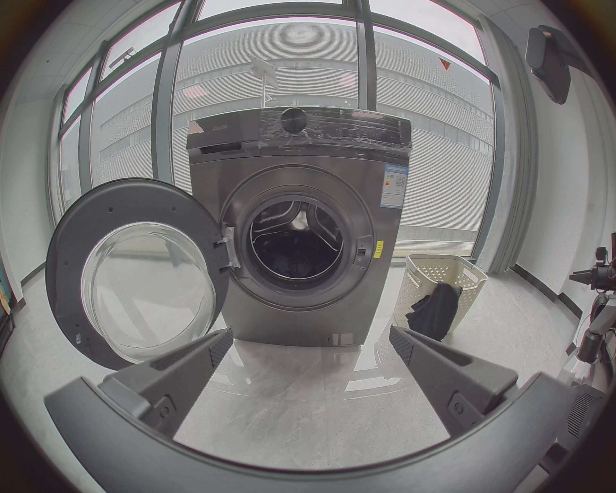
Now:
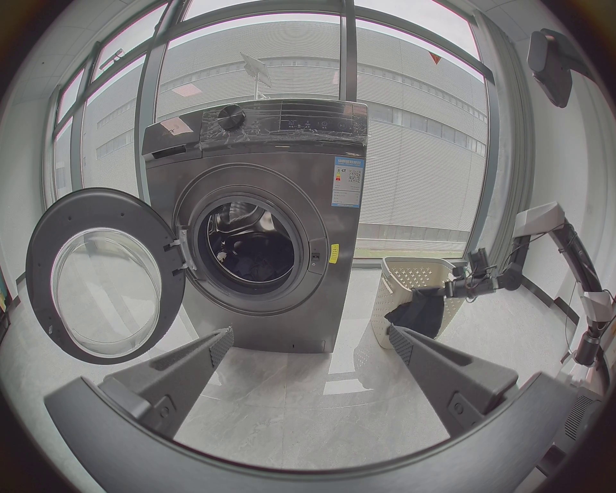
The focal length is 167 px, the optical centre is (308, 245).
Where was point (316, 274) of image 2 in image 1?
[360, 269]
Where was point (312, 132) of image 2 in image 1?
[368, 141]
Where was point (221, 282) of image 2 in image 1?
[265, 279]
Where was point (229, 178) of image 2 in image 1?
[287, 177]
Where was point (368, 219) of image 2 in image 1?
hidden
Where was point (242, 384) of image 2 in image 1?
[280, 379]
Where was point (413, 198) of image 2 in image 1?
[426, 199]
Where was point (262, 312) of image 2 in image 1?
[304, 307]
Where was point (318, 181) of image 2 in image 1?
[370, 185]
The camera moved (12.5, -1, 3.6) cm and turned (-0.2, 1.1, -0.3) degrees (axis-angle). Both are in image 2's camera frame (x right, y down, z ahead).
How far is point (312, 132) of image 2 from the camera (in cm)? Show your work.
Same point in image 1: (368, 141)
Lens distortion: too large to triangulate
Estimated depth ≈ 29.9 cm
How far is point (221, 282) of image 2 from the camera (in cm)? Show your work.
Same point in image 1: (265, 279)
Lens distortion: too large to triangulate
Estimated depth ≈ 48.1 cm
